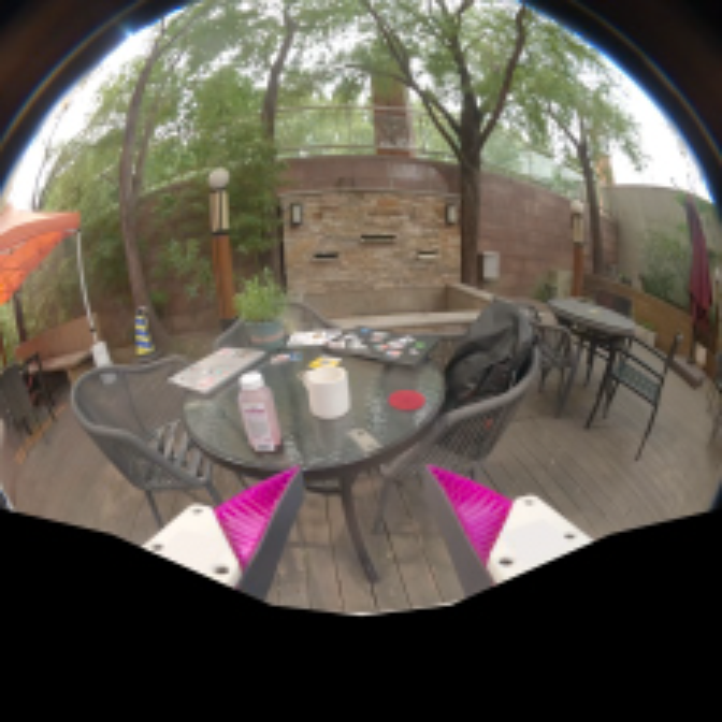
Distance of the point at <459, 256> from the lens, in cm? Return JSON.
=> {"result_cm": 388.5}
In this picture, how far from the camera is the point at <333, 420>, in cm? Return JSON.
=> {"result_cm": 62.2}
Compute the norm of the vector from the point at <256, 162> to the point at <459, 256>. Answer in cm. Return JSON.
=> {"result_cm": 311.1}
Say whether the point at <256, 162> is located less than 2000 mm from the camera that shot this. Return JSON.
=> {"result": false}
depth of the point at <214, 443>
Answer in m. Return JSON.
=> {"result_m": 0.538}
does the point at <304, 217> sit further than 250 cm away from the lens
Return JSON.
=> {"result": true}
